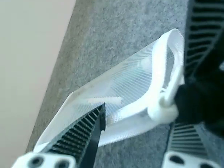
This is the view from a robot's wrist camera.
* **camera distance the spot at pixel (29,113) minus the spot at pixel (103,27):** 11.4 cm.
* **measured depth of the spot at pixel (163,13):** 21.9 cm.
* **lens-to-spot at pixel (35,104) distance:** 46.0 cm.
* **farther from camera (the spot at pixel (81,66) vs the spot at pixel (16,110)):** The spot at pixel (16,110).
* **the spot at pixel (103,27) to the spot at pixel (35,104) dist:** 28.8 cm.
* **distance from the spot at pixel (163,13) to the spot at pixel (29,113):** 41.5 cm.
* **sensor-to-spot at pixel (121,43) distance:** 27.4 cm.
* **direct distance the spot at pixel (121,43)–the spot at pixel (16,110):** 34.1 cm.
